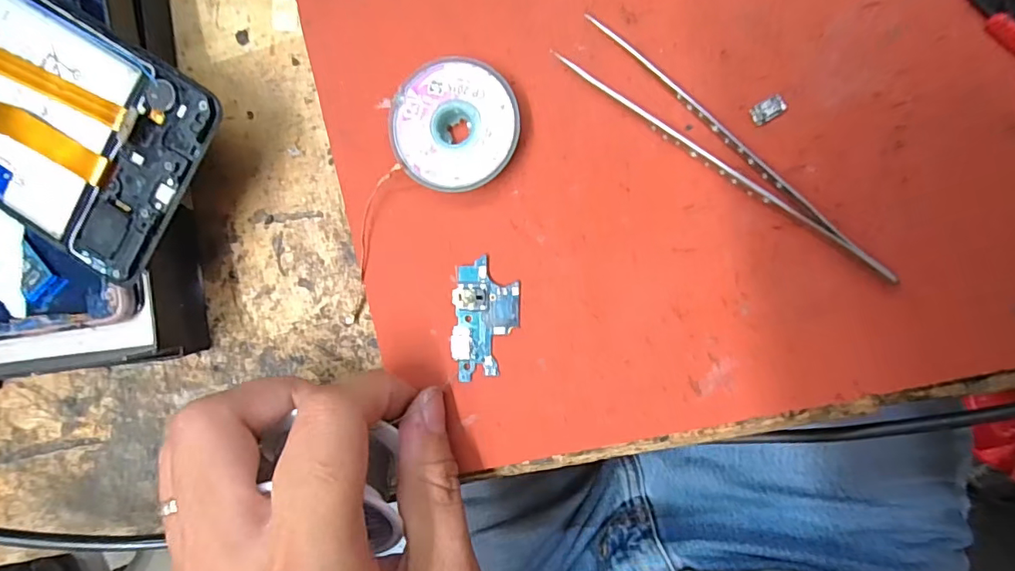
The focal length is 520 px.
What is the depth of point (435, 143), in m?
0.177
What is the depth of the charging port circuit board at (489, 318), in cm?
19.1
